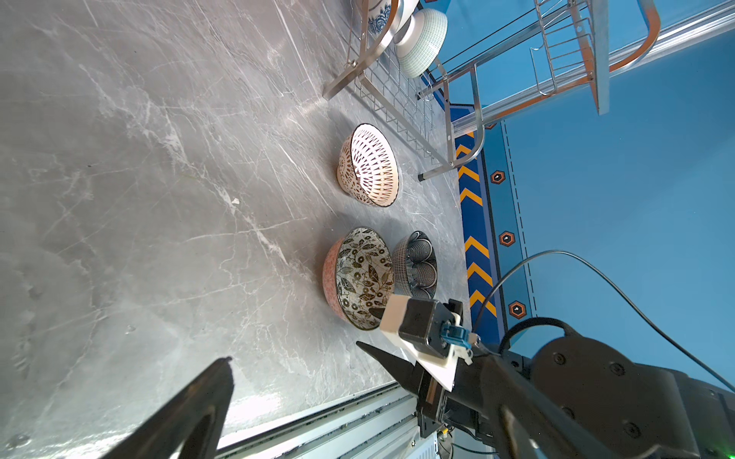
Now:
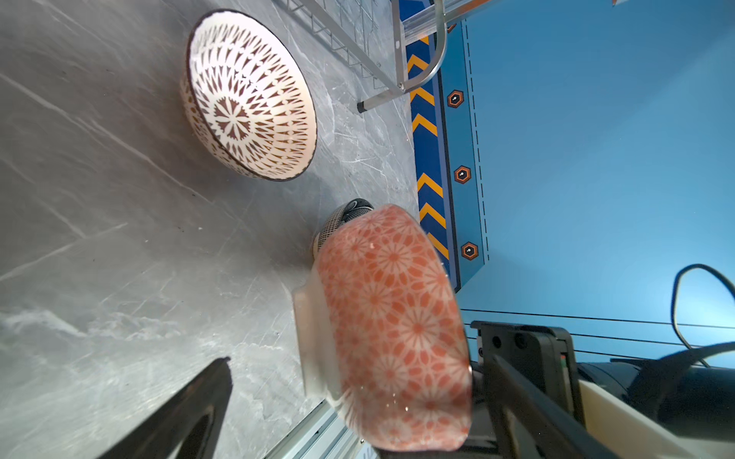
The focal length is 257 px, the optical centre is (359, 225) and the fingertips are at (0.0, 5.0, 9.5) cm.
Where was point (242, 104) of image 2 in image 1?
[358, 167]
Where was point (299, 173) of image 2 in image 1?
[388, 205]
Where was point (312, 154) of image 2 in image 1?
[395, 196]
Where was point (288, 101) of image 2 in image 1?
[383, 167]
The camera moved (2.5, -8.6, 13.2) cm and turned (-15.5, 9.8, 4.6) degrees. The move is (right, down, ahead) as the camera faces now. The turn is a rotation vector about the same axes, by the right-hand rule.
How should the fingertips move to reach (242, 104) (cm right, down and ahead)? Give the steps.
In image 1: (358, 167)
Lens distortion: small
With the camera's turn undone = (358, 167) rotated by (15.5, -9.8, -4.6) degrees = (302, 87)
Shift in x = 302 − 242 = 60 px
Pixels from centre = 302 − 359 = -57 px
Depth = (focal length × move right − pixels from centre × move ahead) / shift = (257 × 2.5 − (-57) × 13.2) / 60 = (642.5 − (-752.4)) / 60 = 1394.9 / 60 = 23.2 cm
Right of the camera ≈ -10.6 cm
Down from the camera ≈ -10.3 cm
Offset = (right, down, depth) − fingertips = (-10.6, -10.3, 23.2) − (0.0, 5.0, 9.5) = (-10.6, -15.3, 13.7) cm
Between the fingers? no
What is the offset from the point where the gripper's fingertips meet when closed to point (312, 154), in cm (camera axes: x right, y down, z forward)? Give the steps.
In image 1: (395, 196)
Lens distortion: small
With the camera's turn undone = (395, 196) rotated by (15.5, -9.8, -4.6) degrees = (346, 121)
Shift in x = 346 − 312 = 34 px
Pixels from centre = 346 − 359 = -13 px
Depth = (focal length × move right − pixels from centre × move ahead) / shift = (257 × 2.5 − (-13) × 13.2) / 34 = (642.5 − (-171.6)) / 34 = 814.1 / 34 = 23.9 cm
Right of the camera ≈ -4.4 cm
Down from the camera ≈ -6.2 cm
Offset = (right, down, depth) − fingertips = (-4.4, -6.2, 23.9) − (0.0, 5.0, 9.5) = (-4.4, -11.2, 14.4) cm
Between the fingers? no
